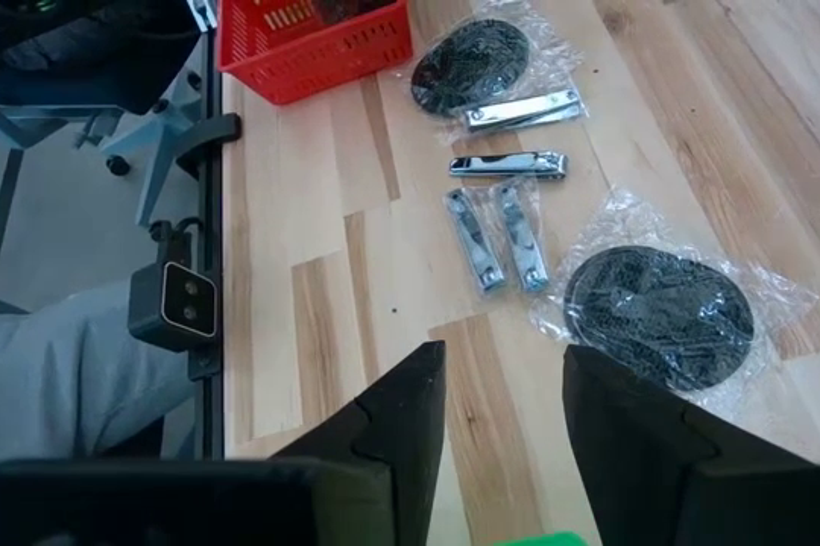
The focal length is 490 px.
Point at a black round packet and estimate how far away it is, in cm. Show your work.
Location: (658, 310)
Edges: (573, 276), (747, 354)
Size in pixels = √((747 - 573)² + (354 - 276)²) = 191 px
Actual size ≈ 9.9 cm
Depth = focal length × actual size / size in pixels = 490 × 9.9 / 191 = 25.4 cm
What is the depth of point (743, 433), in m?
0.066
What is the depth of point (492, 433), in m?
0.269
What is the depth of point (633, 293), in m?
0.280
